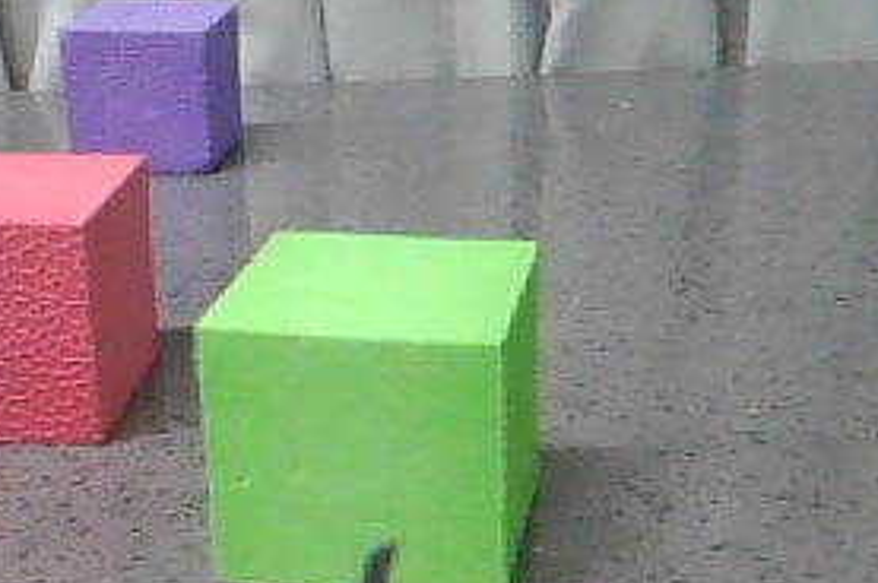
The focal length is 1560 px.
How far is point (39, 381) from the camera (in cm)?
39.0
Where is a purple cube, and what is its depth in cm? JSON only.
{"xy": [153, 68], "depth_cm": 60.9}
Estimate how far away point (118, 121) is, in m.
0.622
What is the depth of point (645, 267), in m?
0.500
